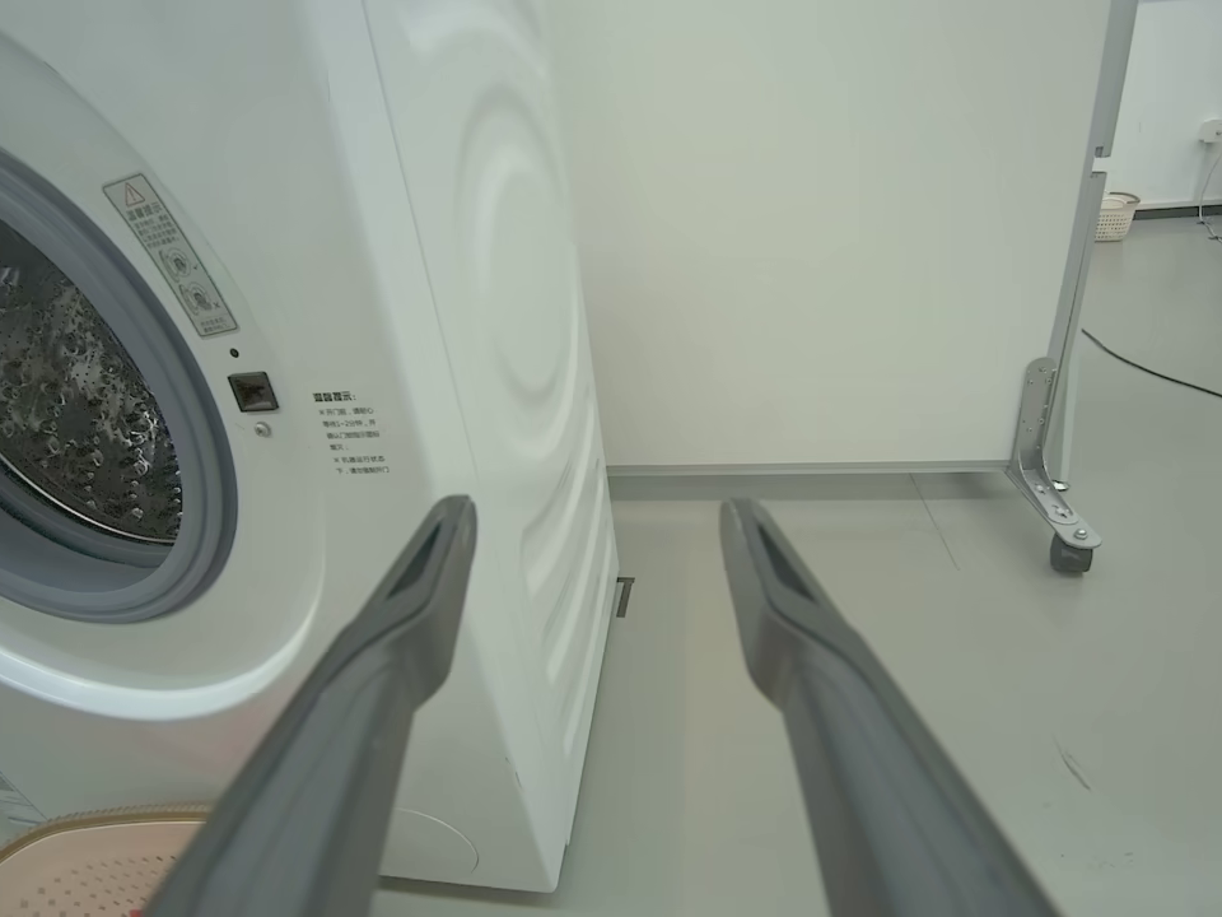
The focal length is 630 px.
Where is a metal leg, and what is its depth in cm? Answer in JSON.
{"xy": [1073, 545], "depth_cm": 74.1}
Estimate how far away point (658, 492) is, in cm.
109.3
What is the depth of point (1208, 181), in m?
2.362
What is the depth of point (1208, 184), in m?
2.366
